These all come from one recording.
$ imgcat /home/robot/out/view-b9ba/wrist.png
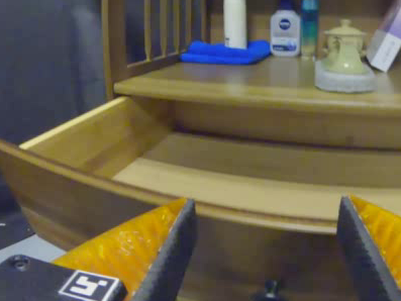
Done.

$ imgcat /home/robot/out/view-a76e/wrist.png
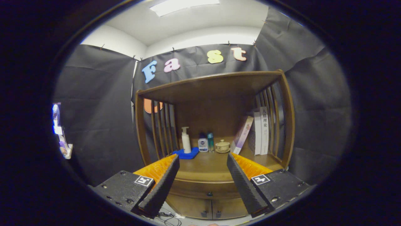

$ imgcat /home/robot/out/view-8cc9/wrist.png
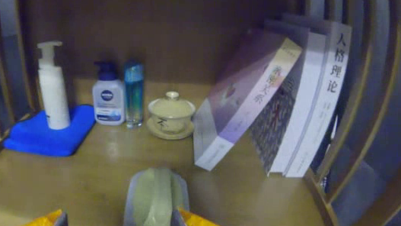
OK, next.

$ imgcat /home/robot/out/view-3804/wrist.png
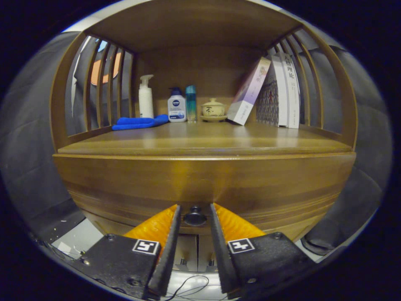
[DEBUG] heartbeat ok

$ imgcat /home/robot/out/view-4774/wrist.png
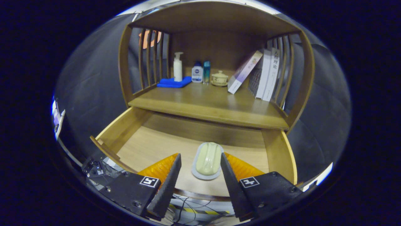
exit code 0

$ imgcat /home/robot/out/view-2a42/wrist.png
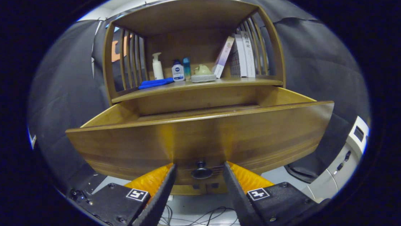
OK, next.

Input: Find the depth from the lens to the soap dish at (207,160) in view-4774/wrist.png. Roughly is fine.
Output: 23 centimetres
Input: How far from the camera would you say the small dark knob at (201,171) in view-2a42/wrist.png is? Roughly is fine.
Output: 13 centimetres
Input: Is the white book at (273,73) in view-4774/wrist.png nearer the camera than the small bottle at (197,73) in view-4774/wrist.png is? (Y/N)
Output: Y
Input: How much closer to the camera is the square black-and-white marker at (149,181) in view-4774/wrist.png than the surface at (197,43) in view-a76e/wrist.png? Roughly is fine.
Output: 116 centimetres
